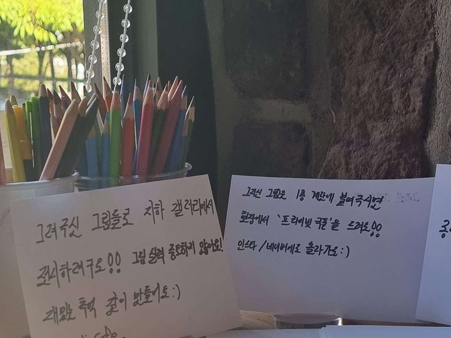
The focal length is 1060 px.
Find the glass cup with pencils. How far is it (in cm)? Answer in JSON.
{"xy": [140, 159], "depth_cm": 64.7}
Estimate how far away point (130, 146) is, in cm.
64.4
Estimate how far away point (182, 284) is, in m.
0.647
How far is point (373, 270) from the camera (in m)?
0.710
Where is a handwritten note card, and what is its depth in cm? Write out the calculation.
Location: (120, 271)
Edges: (23, 295), (220, 247)
Size in pixels = √((220 - 23)² + (295 - 247)²) = 203 px
Physical size ≈ 12.0 cm
Depth = focal length · physical size / size in pixels = 1060 · 12.0 / 203 = 62.7 cm
